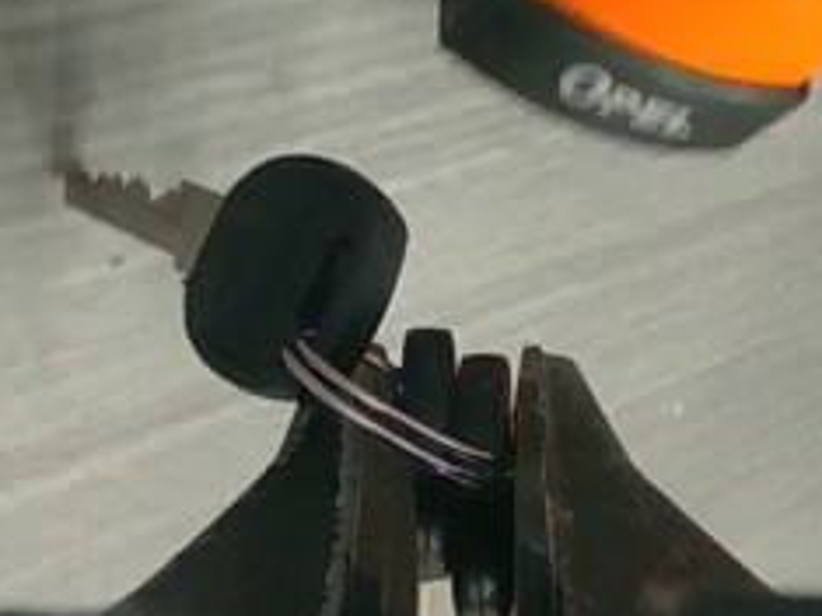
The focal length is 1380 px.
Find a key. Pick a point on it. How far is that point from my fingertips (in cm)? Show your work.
Where the fingertips would meet: at (462, 375), depth ≈ 14.9 cm
Key: at (292, 253), depth ≈ 12.9 cm
Ahead = object depth − fingertip depth = 12.9 − 14.9 = -2.0 cm
Right of the fingertips ≈ -1.5 cm
Down from the fingertips ≈ -1.4 cm
Distance = √(ahead² + right² + down²) = √((-2.0)² + (-1.5)² + (-1.4)²) = 2.9 cm
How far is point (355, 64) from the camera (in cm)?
17.4
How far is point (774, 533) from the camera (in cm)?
41.0
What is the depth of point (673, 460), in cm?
32.3
